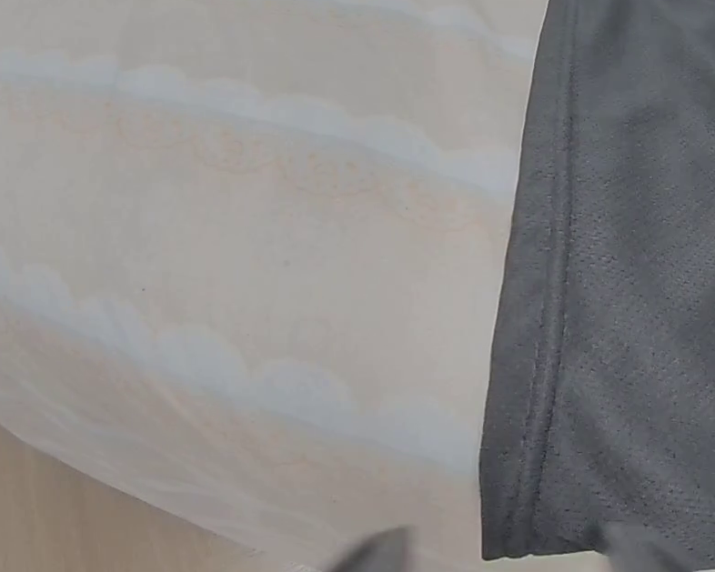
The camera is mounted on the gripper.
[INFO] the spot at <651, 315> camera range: 10 cm.
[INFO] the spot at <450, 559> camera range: 13 cm.
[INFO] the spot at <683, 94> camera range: 14 cm.
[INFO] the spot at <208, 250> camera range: 12 cm.
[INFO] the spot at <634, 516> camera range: 9 cm.
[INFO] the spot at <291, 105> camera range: 14 cm.
